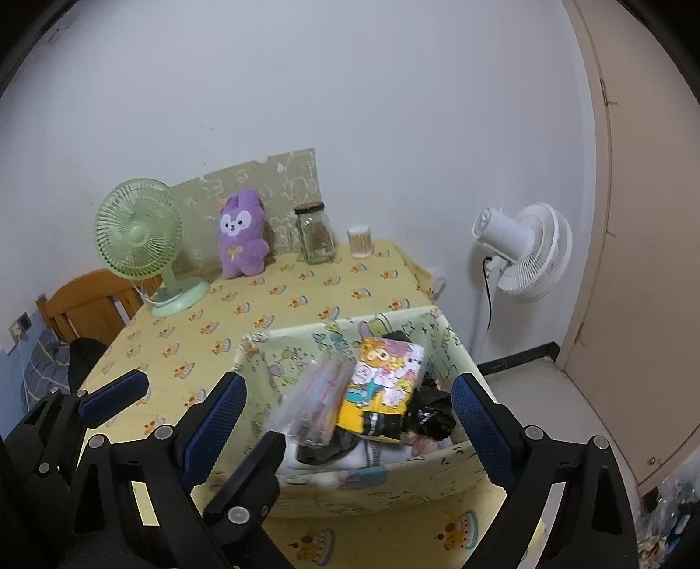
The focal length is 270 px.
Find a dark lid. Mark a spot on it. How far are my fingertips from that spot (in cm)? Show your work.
Where the fingertips would meet: pixel (350, 375), depth ≈ 12.9 cm
Dark lid: pixel (312, 206), depth ≈ 57.6 cm
Ahead = object depth - fingertip depth = 57.6 - 12.9 = 44.7 cm
Right of the fingertips ≈ -8.2 cm
Down from the fingertips ≈ -25.0 cm
Straight-line distance = √(ahead² + right² + down²) = √(44.7² + (-8.2)² + (-25.0)²) = 51.9 cm
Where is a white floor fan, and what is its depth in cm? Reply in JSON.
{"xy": [530, 244], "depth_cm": 56.4}
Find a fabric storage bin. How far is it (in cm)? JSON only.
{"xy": [271, 360], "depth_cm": 26.1}
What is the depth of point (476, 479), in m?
0.153
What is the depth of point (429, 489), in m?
0.146
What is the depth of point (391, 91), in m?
0.538
